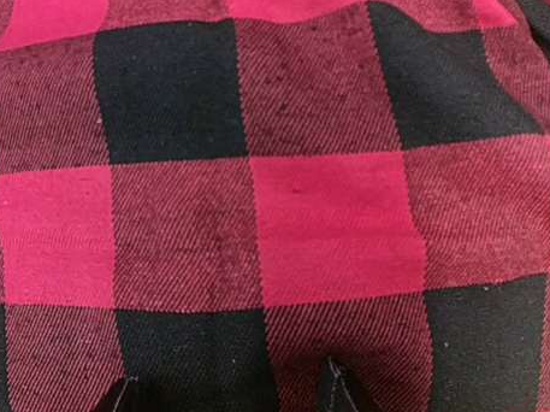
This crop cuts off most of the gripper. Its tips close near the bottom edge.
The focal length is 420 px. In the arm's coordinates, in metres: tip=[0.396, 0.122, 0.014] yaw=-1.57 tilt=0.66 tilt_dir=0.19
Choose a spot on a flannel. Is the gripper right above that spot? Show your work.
Flannel: at (199, 148)
Going straight down, the gripper lands at: (229, 397)
Gap right in the image ≈ -0.007 m
Gap up in the image ≈ 0.063 m
Image right, in the arm's axes = (cos(yaw), sin(yaw)) = (cos(-1.57), sin(-1.57)) = (0.001, -1.000)
Image up, in the arm's axes = (-sin(yaw), cos(yaw)) = (1.000, 0.001)
Move = gap right × image right + gap up × image up = -0.007 × (0.001, -1.000) + 0.063 × (1.000, 0.001) = (0.063, 0.007) m
Goal = tip + move = (0.396, 0.122) + (0.063, 0.007) = (0.459, 0.129) m
Distance to move = √(0.063² + 0.007²) = 0.063 m
Lined up (within 0.02 m)? 0.063 ≥ 0.02, so no
